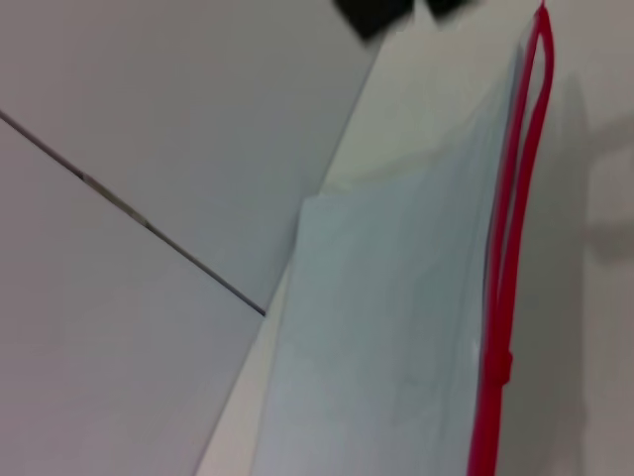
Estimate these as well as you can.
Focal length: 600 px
If I'm looking through this camera, how far away is the spot at pixel (56,149)? [mm] Leave out the unit.
330
If I'm looking through this camera, how far away is the spot at pixel (104,429)? [mm] Leave out the unit.
354
If I'm looking through this camera, how far away is the spot at pixel (619,416)? [mm] Leave out the unit.
251
If I'm looking through this camera, how far away is the spot at pixel (338,32)? [mm] Leave out the unit.
510
